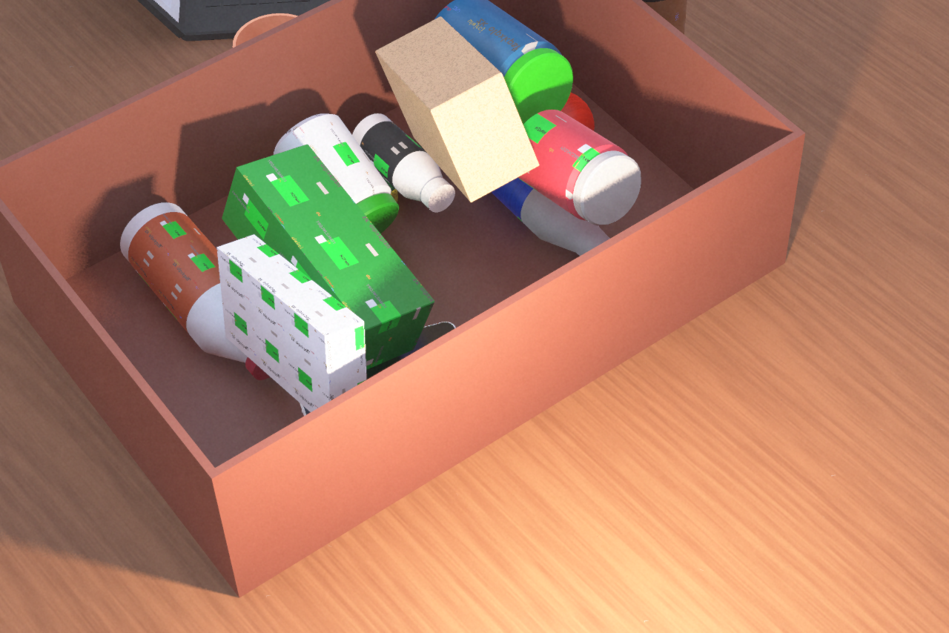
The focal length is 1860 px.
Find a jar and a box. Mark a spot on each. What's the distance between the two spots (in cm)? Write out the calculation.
Jar: at (580, 169), depth ≈ 162.3 cm
Box: at (330, 245), depth ≈ 160.7 cm
Gap across the image ≈ 22.8 cm
Depth gap = 162.3 − 160.7 = 1.6 cm
Straight-line distance = √(gap across the image² + depth gap²) = √(22.8² + 1.6²) = 22.9 cm
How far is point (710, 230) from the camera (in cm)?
161.7
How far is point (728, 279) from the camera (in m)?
1.69
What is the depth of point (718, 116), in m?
1.70
